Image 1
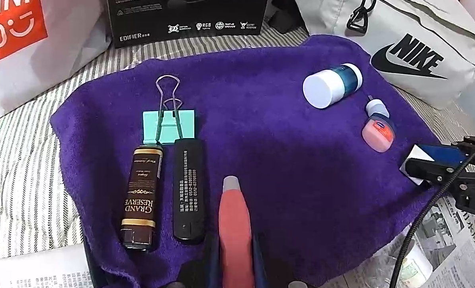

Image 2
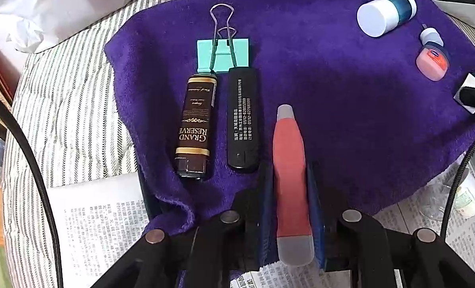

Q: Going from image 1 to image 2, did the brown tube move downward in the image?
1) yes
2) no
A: 2) no
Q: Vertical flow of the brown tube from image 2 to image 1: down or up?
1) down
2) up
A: 1) down
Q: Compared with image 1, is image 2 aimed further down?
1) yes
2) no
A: 1) yes
